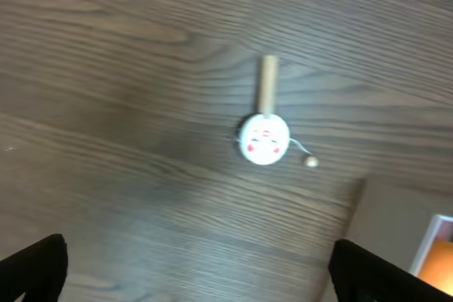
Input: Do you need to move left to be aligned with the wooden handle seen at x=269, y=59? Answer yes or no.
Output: No
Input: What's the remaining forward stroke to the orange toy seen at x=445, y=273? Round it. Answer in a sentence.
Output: The forward distance from the fingertips along the gripper's pointing direction to the orange toy seen at x=445, y=273 is 10 centimeters.
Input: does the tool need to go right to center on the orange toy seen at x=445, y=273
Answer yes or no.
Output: Yes
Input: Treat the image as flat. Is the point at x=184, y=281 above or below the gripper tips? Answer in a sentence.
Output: The point at x=184, y=281 appears below the gripper tips in the image.
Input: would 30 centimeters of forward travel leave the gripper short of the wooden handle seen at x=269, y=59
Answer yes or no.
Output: No
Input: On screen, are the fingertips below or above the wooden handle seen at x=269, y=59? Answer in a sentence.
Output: In the image, the fingertips are below the wooden handle seen at x=269, y=59.
